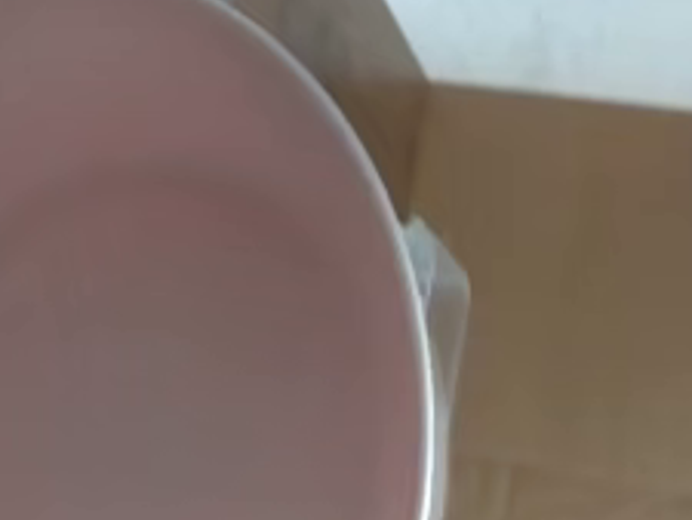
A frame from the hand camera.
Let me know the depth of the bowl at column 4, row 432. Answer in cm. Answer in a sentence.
From where the picture was taken, the bowl at column 4, row 432 is about 15.5 cm away.
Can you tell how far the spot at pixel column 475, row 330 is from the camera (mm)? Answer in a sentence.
The spot at pixel column 475, row 330 lies at roughly 1076 mm from the camera.
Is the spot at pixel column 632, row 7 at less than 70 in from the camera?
yes
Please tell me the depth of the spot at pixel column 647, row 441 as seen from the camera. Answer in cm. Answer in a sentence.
Relative to the camera, the spot at pixel column 647, row 441 sits at a depth of 103.3 cm.
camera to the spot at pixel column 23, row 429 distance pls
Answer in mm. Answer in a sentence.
Measured from the camera, the spot at pixel column 23, row 429 is 154 mm away.
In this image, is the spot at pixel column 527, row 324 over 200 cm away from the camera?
no
